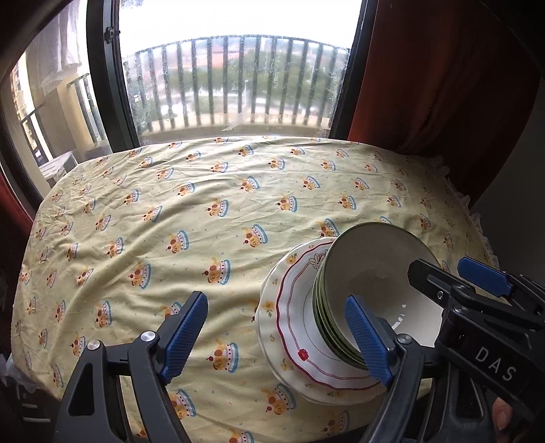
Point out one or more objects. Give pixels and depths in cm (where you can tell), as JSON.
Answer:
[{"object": "balcony railing", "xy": [235, 78], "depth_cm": 48.6}, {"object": "red curtain", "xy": [442, 68]}]

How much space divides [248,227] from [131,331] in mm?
230

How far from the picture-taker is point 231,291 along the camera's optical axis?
0.256m

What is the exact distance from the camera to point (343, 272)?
169 mm

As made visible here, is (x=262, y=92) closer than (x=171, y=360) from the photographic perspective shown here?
No

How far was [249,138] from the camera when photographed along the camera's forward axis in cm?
46.8

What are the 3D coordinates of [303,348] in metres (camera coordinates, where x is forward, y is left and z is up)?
(0.186, -0.029, -0.109)

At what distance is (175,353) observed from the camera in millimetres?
70

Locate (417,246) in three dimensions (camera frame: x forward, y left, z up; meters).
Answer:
(0.167, -0.137, -0.008)

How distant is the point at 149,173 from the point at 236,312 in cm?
34.6

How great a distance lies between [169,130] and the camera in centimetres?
59.2

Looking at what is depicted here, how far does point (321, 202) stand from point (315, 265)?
0.527ft

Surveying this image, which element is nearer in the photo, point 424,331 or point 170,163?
point 424,331

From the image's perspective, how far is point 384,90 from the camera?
15.24 inches

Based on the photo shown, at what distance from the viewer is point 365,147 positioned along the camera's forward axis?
0.499m

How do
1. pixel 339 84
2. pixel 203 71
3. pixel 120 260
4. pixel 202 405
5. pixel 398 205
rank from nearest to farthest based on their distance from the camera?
pixel 202 405 < pixel 120 260 < pixel 398 205 < pixel 203 71 < pixel 339 84

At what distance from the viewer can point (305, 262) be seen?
23.5 centimetres

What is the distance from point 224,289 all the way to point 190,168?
0.270 m
